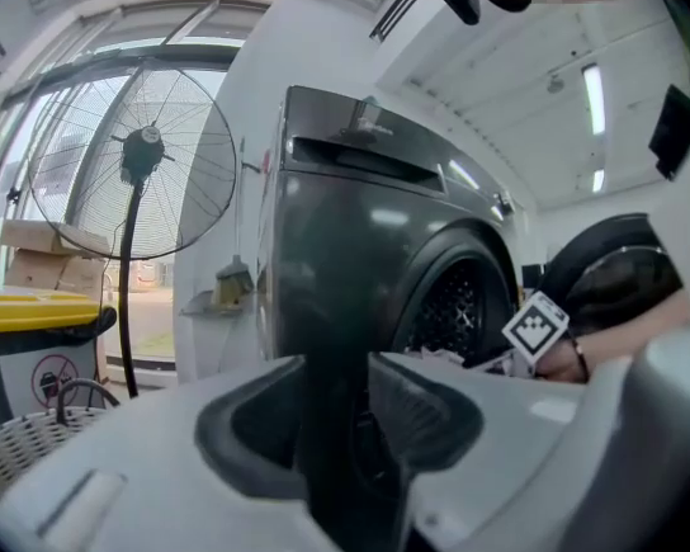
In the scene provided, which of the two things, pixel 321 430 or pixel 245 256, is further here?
pixel 245 256

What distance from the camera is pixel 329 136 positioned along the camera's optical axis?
0.162m

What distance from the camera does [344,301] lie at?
16.5cm

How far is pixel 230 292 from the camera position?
0.601 meters

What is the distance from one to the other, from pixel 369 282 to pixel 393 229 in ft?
0.199

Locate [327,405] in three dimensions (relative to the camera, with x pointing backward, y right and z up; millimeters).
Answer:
(-157, -14, -118)

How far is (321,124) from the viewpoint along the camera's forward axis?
6.31 inches

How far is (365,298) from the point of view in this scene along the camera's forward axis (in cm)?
17.5

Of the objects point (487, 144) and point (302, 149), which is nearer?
point (302, 149)

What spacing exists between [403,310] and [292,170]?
0.172 metres

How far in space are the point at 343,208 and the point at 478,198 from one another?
26.6 cm

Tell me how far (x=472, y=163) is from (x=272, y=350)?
0.437 metres

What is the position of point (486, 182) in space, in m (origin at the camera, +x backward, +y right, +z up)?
(-0.318, 0.293, 0.185)

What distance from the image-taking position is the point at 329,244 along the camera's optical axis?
15.9cm

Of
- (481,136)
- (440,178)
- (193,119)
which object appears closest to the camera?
(440,178)

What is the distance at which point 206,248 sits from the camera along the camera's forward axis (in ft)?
2.325

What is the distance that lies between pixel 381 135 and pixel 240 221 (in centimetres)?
79.4

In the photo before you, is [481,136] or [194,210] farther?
[481,136]

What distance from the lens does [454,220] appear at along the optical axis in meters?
0.234

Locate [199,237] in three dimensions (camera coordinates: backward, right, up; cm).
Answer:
(-68.6, -62.7, 15.7)

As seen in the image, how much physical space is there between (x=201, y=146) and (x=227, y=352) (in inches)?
37.69

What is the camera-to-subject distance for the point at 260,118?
32.28 inches

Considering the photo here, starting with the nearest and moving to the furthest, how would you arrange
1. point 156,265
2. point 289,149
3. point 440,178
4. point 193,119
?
point 289,149
point 440,178
point 193,119
point 156,265
